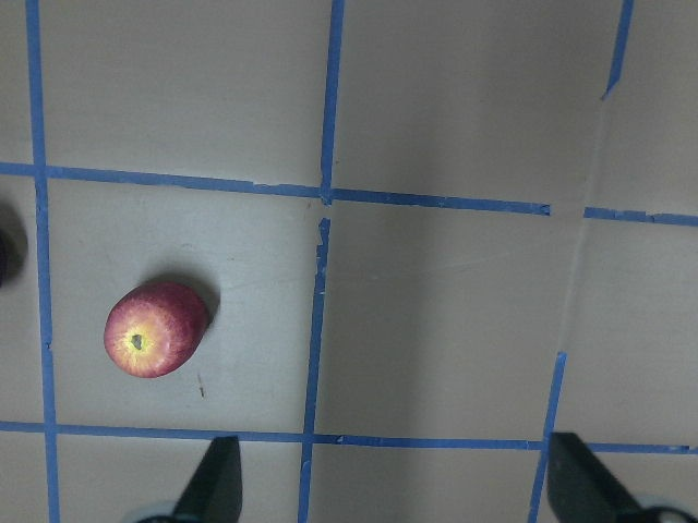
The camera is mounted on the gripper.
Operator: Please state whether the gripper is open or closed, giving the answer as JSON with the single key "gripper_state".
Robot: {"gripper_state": "open"}
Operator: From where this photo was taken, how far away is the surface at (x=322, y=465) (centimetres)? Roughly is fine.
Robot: 50 centimeters
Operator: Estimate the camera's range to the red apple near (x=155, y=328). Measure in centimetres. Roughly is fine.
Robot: 39 centimeters
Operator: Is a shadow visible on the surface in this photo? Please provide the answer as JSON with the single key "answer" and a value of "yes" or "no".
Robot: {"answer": "yes"}
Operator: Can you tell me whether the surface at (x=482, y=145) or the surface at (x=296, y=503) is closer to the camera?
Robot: The surface at (x=482, y=145)
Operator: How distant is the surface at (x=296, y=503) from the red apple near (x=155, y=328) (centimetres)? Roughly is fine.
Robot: 24 centimeters
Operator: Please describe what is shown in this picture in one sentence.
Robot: A red apple rests on a pale surface marked with a grid of blue tape, with part of a dark object at the left edge and two dark gripper fingers at the bottom.
